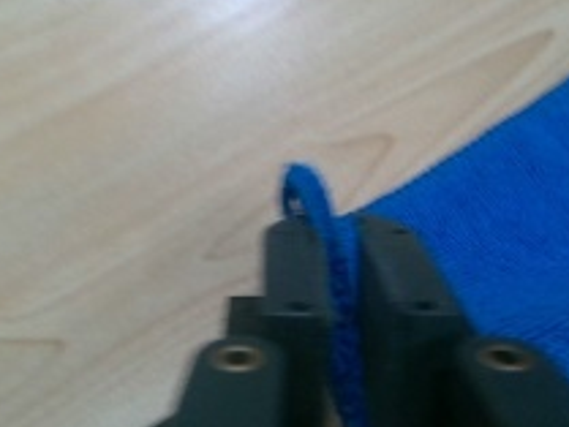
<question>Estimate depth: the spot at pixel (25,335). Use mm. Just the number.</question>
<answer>130</answer>
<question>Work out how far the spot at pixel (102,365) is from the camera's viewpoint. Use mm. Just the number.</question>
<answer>127</answer>
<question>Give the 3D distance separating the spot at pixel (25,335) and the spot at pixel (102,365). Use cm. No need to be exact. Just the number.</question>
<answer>2</answer>
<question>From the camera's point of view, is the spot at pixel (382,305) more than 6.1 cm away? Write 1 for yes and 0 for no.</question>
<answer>1</answer>
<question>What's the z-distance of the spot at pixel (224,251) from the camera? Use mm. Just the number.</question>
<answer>144</answer>
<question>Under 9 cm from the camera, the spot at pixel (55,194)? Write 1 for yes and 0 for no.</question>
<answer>0</answer>
